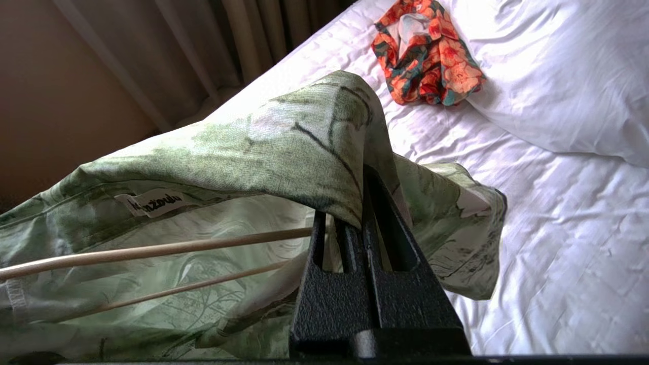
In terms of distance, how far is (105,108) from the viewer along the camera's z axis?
163.4cm

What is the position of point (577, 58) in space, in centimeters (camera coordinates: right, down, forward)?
(56.4, -28.1, 71.5)

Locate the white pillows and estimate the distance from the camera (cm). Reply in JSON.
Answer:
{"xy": [547, 80], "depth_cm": 75.7}

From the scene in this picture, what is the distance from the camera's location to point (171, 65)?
70.93 inches

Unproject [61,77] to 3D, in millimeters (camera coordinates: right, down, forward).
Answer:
(-1159, -468, 1424)

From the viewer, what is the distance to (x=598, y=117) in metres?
0.730

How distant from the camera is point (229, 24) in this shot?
1.673 m

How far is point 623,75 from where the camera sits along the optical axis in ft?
2.252

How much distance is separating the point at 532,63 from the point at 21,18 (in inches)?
69.64

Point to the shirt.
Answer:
(284,146)

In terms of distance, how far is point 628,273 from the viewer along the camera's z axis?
68.4 centimetres

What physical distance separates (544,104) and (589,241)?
13.11 inches

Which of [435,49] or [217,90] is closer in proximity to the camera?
[435,49]

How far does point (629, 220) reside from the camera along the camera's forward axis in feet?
2.413

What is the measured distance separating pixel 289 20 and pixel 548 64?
140.0 cm

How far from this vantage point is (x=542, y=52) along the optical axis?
75.0cm

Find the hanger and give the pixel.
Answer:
(152,251)

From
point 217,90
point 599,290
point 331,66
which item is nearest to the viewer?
point 599,290

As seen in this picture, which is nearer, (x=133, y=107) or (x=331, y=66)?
(x=331, y=66)

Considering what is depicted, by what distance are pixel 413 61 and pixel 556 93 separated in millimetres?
358
